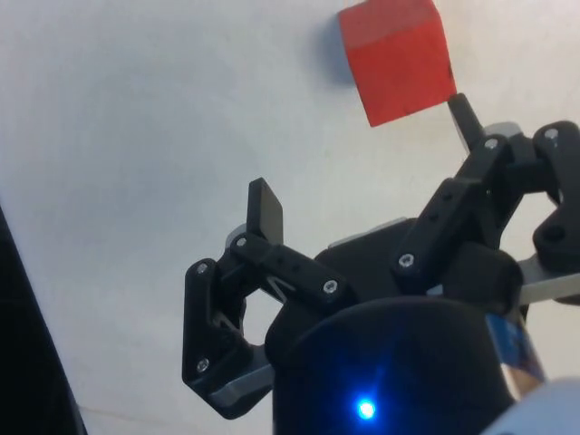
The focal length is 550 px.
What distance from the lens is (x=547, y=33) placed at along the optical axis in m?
0.33

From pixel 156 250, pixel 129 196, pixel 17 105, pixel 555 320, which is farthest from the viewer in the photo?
pixel 555 320

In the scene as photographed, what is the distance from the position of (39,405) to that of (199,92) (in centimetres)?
107.1

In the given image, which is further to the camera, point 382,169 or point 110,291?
point 110,291

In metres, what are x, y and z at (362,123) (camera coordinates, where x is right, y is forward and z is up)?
(0.047, 0.367, 0.069)

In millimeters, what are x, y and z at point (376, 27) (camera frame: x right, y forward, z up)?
(44, 286, 103)

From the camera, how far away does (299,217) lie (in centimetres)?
42.1

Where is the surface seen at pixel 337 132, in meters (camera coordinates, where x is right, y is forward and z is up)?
(0.031, 0.371, 0.064)

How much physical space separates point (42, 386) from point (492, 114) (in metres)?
1.18

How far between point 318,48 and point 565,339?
382 millimetres

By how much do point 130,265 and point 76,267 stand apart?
44mm

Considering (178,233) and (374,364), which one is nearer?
(374,364)

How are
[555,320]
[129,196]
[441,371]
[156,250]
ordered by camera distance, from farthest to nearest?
[555,320] > [156,250] > [129,196] > [441,371]

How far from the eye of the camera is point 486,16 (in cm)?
32.1

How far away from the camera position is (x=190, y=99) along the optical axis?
353mm

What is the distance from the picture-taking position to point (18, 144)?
0.37 m

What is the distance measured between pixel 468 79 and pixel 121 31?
212mm

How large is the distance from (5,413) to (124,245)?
97.7 cm

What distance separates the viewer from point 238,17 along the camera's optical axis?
0.32 meters

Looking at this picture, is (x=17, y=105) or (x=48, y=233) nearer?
(x=17, y=105)

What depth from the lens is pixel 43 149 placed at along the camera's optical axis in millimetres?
377

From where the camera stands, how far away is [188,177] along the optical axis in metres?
0.39

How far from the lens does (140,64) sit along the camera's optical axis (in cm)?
33.8
